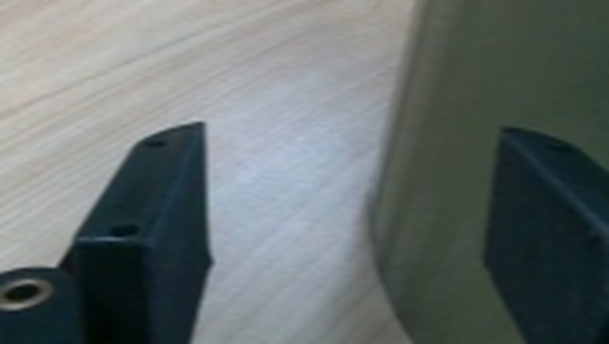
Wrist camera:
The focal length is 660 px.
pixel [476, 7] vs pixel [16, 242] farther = pixel [16, 242]
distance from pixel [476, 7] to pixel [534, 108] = 2.0 cm
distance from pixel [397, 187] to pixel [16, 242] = 11.8 cm
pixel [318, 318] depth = 20.4 cm
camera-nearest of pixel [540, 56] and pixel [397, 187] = pixel [540, 56]
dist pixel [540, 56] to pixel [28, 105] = 18.8 cm
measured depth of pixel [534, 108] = 11.2 cm
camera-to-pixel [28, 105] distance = 23.3 cm
